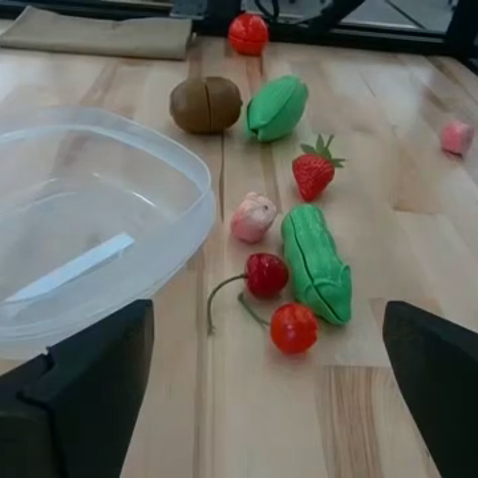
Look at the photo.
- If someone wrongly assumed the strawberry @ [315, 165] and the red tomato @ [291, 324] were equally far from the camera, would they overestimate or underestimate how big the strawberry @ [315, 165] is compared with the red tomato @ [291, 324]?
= underestimate
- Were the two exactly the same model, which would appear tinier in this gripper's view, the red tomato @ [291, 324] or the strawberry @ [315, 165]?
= the strawberry
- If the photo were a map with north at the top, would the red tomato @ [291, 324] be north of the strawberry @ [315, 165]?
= no
